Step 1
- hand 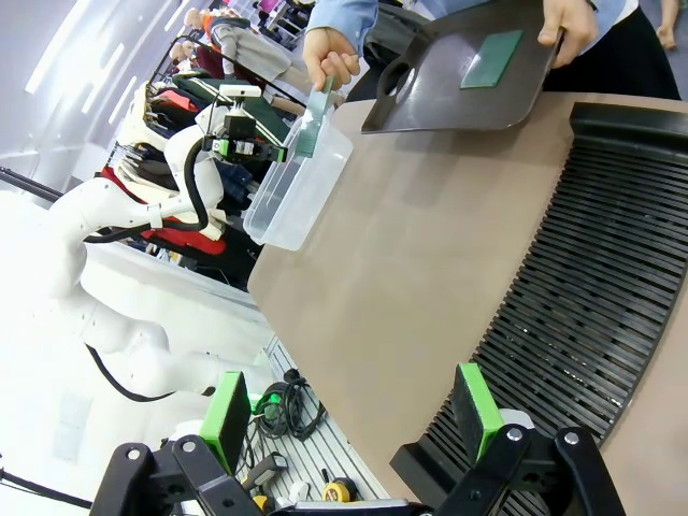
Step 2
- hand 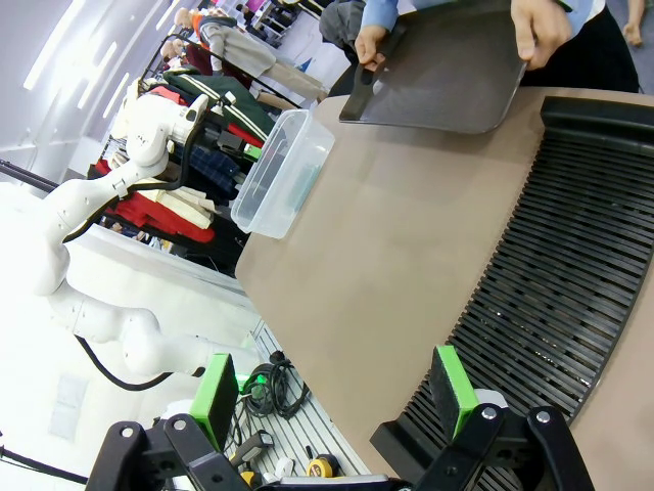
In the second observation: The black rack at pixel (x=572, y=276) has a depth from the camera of 316 mm.
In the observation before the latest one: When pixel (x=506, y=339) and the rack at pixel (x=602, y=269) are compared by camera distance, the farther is pixel (x=506, y=339).
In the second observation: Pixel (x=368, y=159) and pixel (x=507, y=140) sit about 320 mm from each other.
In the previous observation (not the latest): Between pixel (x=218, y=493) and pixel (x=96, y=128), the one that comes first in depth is pixel (x=218, y=493).
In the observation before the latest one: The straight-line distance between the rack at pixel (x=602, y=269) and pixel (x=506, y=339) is 128 mm.
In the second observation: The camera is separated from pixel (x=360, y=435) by 487 mm.
